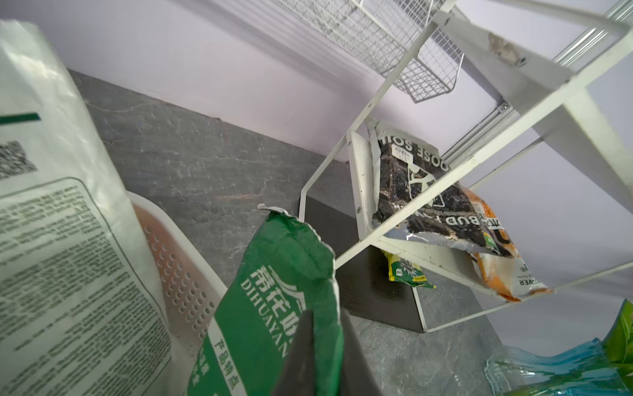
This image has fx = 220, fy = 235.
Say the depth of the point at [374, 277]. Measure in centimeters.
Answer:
Around 44.1 centimeters
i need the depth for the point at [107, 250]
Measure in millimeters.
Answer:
Around 131 millimeters
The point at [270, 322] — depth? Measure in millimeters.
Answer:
Around 107 millimeters
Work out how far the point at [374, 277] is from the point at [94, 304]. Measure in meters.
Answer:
Around 0.406 meters
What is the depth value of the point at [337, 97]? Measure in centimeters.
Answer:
Around 51.8 centimeters
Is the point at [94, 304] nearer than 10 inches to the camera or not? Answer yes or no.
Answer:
Yes
